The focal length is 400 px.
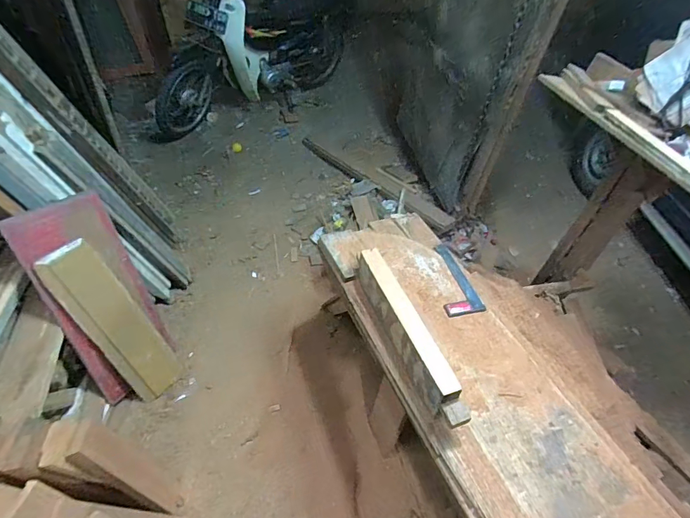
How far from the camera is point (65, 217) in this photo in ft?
4.309

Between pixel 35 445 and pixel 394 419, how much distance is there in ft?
3.596

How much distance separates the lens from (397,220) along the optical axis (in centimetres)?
148.9

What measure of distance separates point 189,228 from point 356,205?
935mm

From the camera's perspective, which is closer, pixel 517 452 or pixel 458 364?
pixel 517 452

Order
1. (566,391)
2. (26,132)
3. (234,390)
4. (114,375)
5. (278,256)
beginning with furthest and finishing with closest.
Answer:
1. (278,256)
2. (234,390)
3. (114,375)
4. (26,132)
5. (566,391)

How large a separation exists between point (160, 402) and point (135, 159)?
1.682 metres

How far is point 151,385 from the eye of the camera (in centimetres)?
149.5

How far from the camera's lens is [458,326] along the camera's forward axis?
1.145 metres

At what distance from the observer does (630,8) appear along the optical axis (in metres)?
1.148

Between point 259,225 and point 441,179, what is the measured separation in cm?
114.8

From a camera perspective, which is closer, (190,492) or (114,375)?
(190,492)

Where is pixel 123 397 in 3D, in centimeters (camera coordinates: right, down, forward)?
(-82.8, 51.9, 148.1)

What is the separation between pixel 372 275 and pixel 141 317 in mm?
950

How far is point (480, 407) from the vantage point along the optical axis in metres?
0.968

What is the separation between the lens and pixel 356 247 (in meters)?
1.300

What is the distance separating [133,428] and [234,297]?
693 mm

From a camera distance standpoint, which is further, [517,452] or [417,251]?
[417,251]

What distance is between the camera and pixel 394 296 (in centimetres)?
104.4

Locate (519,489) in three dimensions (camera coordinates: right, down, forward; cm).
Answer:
(36.9, 48.7, 83.8)

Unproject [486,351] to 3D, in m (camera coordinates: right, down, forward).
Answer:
(0.390, 0.256, 1.089)

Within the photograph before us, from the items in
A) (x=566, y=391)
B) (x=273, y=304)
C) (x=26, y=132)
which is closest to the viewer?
(x=566, y=391)

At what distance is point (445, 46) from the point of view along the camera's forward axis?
217.4 cm
